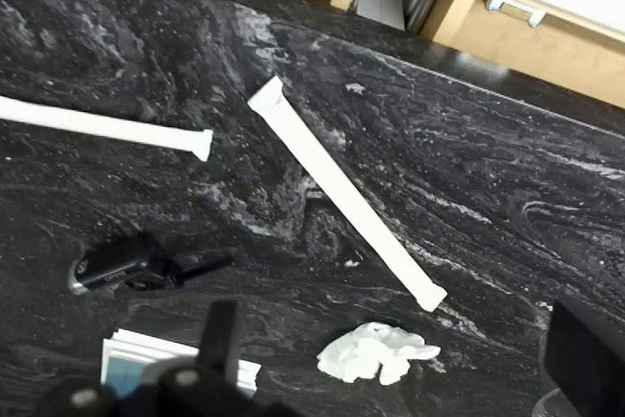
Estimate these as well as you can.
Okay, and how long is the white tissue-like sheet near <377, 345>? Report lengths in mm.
103
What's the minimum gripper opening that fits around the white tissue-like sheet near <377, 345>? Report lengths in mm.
45
